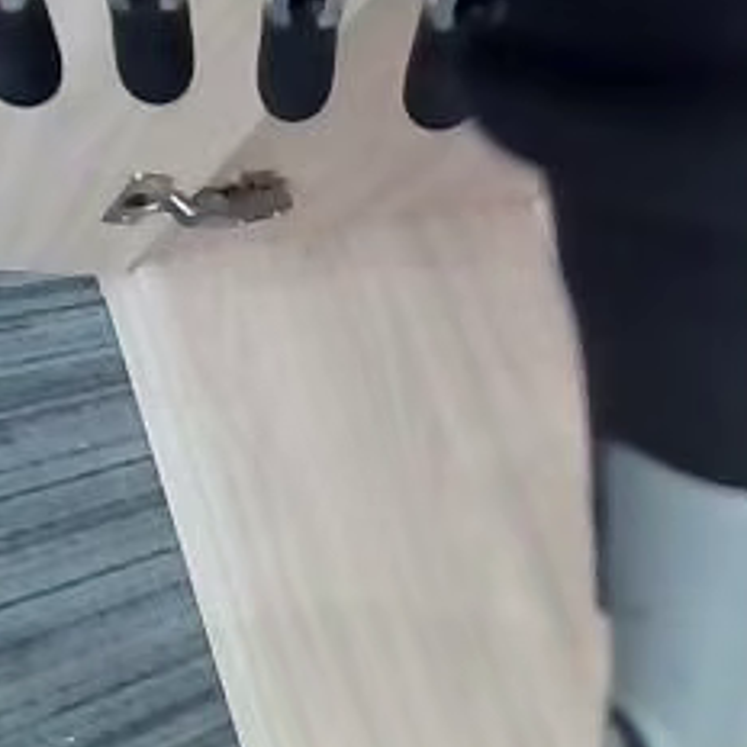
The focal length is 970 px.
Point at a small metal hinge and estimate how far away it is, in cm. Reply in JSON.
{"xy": [259, 198], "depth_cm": 53.7}
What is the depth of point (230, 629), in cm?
60.2
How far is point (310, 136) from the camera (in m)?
0.474
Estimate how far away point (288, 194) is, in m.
0.546
